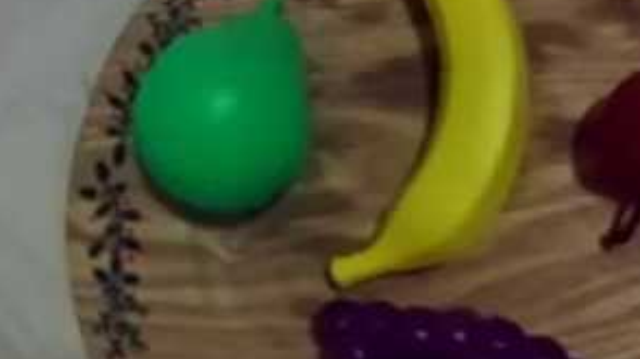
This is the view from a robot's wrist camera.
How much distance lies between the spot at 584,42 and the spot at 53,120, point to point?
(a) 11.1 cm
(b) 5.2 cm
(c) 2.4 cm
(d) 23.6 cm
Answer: d
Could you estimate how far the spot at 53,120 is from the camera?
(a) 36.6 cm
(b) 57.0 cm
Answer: a
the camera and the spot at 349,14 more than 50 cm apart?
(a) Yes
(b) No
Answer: b
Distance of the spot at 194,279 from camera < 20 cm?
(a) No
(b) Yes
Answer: a
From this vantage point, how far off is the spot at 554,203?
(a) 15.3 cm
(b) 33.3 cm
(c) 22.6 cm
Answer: b
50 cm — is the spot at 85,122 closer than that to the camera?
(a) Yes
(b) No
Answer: a
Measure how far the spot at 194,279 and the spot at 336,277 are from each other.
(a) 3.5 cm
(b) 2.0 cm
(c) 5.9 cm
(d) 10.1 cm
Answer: c
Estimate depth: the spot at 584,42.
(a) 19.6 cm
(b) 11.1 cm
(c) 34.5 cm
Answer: c
